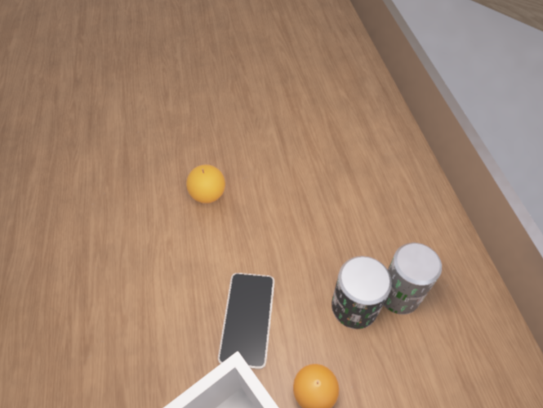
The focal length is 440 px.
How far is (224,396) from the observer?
0.615 metres

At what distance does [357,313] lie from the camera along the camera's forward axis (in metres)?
0.636

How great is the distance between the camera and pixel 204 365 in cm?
66.4

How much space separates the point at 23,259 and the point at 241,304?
0.396 meters

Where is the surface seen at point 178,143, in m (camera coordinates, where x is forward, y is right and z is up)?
(0.915, -0.194, 0.126)

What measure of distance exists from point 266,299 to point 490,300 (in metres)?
0.360

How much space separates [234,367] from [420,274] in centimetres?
28.0

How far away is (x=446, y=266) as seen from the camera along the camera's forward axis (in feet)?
2.468

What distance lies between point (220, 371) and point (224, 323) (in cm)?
15.1

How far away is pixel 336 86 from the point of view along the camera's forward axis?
3.305 ft

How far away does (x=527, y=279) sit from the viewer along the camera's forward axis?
673 millimetres

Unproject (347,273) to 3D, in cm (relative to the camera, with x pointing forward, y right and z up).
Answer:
(62.6, 10.7, -9.8)

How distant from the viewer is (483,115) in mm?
1918

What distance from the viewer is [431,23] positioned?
2.295 m
